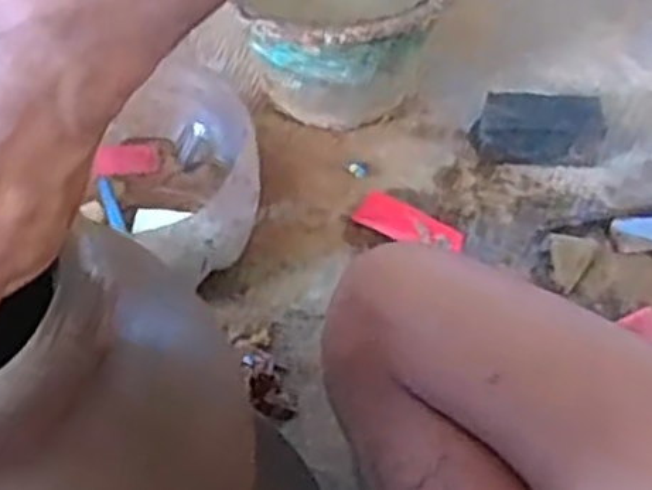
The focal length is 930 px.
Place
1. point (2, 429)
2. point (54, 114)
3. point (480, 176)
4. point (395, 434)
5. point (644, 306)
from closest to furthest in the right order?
point (54, 114) → point (2, 429) → point (395, 434) → point (644, 306) → point (480, 176)

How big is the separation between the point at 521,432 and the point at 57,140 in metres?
0.416

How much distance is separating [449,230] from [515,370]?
0.283 meters

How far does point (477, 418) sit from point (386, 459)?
66 millimetres

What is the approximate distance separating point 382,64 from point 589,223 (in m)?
0.249

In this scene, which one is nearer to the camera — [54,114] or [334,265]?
[54,114]

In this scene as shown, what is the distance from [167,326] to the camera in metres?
0.433

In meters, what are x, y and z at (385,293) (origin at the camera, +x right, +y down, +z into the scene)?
(0.041, 0.033, 0.633)

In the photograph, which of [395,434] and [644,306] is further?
[644,306]

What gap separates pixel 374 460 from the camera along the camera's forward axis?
610 millimetres

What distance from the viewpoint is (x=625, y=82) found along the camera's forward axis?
1027 millimetres

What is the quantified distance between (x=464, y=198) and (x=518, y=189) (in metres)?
0.056

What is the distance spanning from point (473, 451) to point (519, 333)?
0.087 m

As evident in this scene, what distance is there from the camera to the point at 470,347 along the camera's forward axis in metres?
0.625

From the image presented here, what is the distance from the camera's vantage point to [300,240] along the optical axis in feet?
2.931

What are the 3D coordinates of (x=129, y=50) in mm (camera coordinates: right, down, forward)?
(-59, -58, 277)

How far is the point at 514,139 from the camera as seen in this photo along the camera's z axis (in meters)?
0.915

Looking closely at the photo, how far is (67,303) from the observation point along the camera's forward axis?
1.104 feet

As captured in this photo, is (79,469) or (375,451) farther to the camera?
(375,451)

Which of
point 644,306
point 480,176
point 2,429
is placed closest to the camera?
point 2,429

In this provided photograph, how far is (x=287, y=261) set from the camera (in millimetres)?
873

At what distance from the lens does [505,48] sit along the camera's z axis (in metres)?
1.051

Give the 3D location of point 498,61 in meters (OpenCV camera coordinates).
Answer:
(0.193, -0.204, 1.037)
